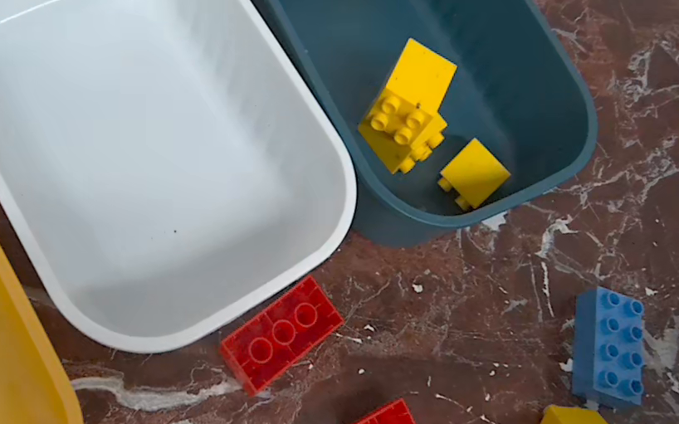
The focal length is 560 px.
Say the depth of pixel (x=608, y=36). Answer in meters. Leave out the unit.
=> 0.508
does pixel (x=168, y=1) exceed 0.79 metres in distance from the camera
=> No
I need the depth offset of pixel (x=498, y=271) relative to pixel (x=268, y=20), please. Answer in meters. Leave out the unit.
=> 0.055
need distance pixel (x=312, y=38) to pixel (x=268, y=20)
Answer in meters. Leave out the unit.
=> 0.077
